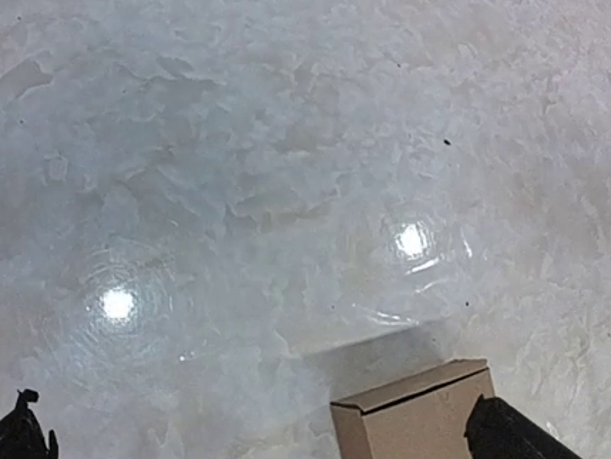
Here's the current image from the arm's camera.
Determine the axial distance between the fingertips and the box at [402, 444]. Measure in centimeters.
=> 9.6 cm in the pointing direction.
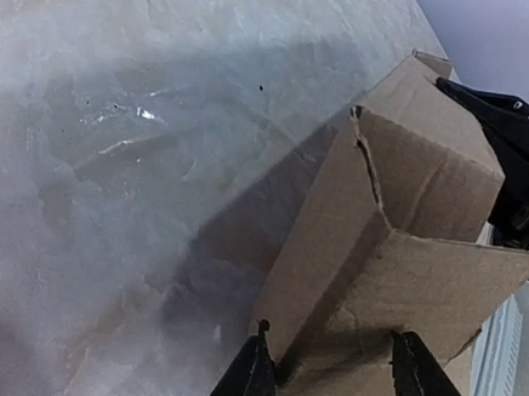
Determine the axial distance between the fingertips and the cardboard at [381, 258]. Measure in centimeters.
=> 0.6 cm in the pointing direction.
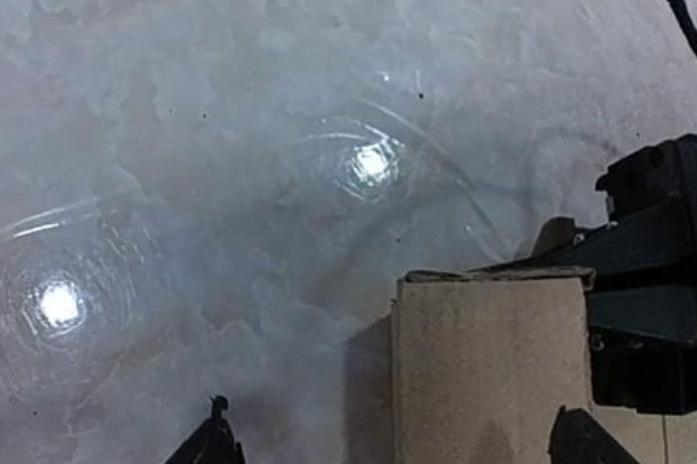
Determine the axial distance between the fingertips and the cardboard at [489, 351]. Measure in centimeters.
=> 3.5 cm in the pointing direction.
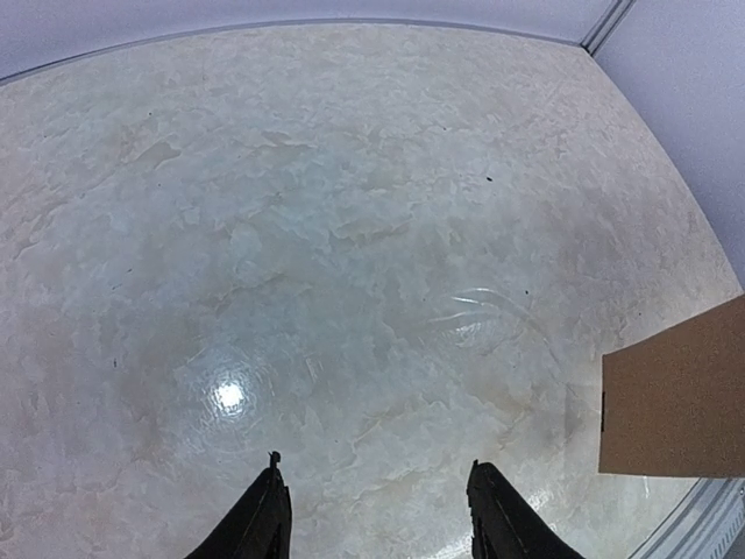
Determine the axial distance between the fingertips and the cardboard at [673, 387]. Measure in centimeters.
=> 9.1 cm in the pointing direction.
